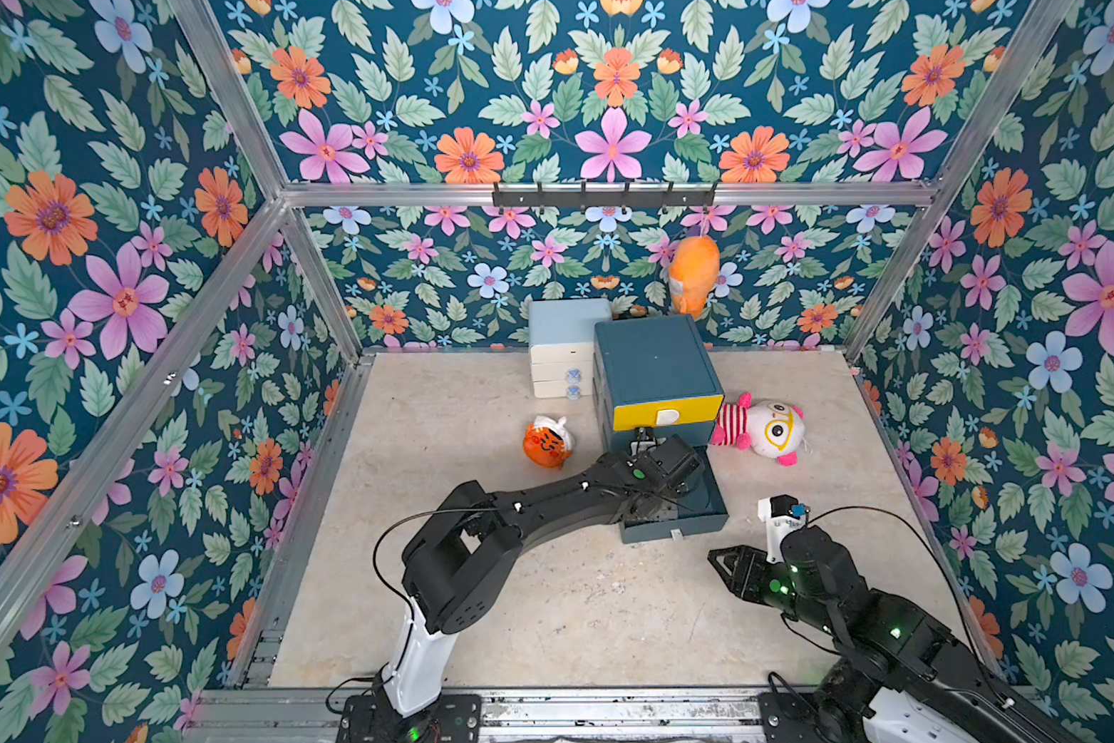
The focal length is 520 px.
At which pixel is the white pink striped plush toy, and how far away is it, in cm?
(777, 430), 99.1 cm
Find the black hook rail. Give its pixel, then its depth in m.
(539, 198), 0.938 m
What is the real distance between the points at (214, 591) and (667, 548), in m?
0.739
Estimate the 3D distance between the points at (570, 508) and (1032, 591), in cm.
74.9
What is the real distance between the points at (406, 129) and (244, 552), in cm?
76.8
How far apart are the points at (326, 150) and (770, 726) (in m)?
1.157
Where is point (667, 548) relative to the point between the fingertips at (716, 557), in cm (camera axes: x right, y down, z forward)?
-4.7, 3.0, 14.7
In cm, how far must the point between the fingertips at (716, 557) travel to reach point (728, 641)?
16.1
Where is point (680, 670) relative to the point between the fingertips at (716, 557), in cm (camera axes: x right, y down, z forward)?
-4.9, 18.1, 2.4
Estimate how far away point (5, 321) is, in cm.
51.9
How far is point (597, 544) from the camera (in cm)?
92.4
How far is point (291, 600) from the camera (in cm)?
87.5
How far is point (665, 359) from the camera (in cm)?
91.1
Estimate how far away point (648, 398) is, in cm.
84.0
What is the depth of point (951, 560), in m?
0.948
